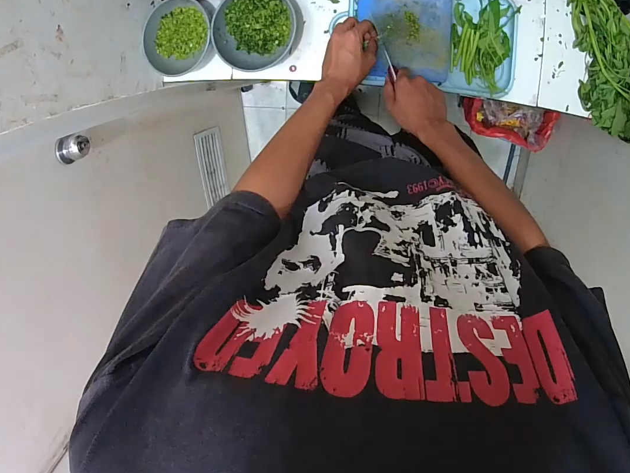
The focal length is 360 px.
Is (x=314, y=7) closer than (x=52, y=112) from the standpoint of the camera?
No

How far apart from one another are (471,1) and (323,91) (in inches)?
13.21

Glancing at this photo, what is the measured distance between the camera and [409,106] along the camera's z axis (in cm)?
51.6

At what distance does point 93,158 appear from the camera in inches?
28.15

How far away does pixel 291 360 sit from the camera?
223 millimetres

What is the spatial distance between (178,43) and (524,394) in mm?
773

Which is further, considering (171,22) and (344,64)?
(171,22)

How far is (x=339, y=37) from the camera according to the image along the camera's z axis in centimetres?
49.1

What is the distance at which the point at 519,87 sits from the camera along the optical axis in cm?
55.0

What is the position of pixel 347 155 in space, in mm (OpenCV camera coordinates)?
(52, -130, 571)

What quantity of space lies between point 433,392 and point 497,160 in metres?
1.45

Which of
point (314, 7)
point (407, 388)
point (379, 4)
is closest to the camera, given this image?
point (407, 388)

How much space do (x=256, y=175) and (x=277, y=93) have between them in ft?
3.80

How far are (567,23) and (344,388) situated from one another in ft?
2.39

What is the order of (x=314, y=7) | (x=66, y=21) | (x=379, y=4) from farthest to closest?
(x=314, y=7)
(x=379, y=4)
(x=66, y=21)

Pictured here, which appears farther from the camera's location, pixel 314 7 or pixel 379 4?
pixel 314 7

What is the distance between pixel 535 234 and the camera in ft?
1.23

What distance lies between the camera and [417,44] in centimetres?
54.8

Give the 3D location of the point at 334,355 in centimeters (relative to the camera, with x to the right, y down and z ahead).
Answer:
(1.2, 7.8, 22.8)

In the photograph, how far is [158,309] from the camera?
261mm

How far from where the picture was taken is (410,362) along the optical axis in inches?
8.71

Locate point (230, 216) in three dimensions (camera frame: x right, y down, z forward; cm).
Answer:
(-8.6, -2.0, 36.1)

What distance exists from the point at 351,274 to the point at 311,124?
254 millimetres
